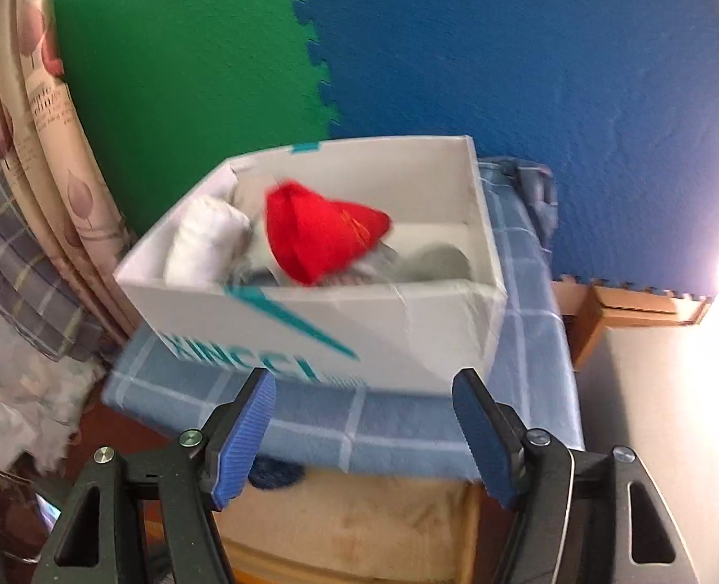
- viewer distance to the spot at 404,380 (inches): 9
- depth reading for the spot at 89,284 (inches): 25
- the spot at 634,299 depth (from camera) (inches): 21
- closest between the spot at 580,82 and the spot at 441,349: spot at 441,349
